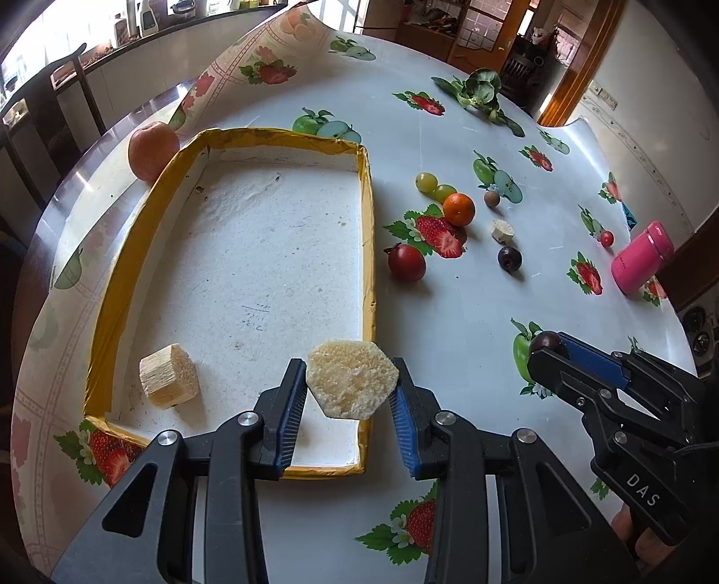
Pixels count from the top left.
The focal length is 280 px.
**Of the two, the pale cut chunk near 350,376 and the yellow-rimmed white tray near 246,260, which one is farther back?
1) the pale cut chunk
2) the yellow-rimmed white tray**
2) the yellow-rimmed white tray

**In this image, is the pale cut chunk near 350,376 narrower than 0.7 inches?
1) No
2) Yes**
1) No

**what is distance of the large peach-coloured fruit near 153,147 to the camera
1) 17 inches
2) 9 inches
3) 67 inches
4) 34 inches**
2) 9 inches

**Work out how far the large peach-coloured fruit near 153,147 is from the yellow-rimmed white tray near 246,260.
1) 4 inches
2) 7 inches**
2) 7 inches

